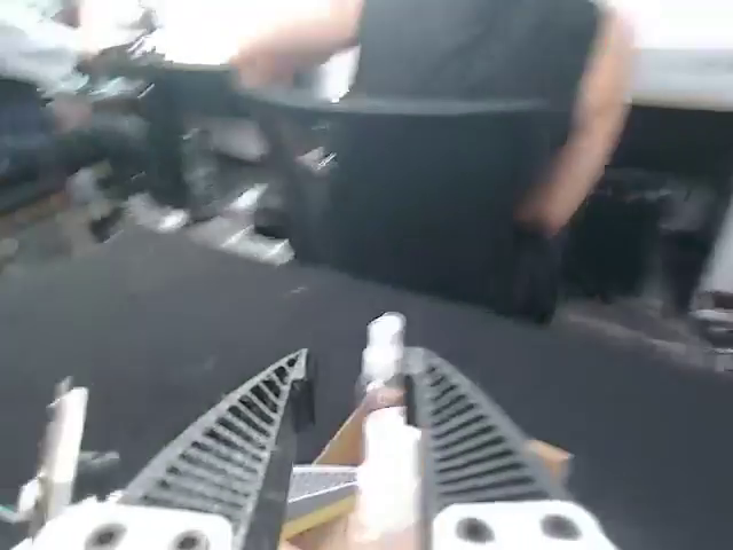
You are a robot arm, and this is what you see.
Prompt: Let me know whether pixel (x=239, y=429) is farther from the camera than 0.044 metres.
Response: Yep.

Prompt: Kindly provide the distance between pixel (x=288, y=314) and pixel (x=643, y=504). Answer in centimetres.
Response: 34.8 centimetres.

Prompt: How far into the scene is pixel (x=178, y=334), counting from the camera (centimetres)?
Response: 53.7 centimetres.

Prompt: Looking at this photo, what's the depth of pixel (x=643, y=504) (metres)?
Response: 0.357 metres.

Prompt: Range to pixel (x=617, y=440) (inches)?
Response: 15.7 inches.

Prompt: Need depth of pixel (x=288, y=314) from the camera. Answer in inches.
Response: 21.5 inches.

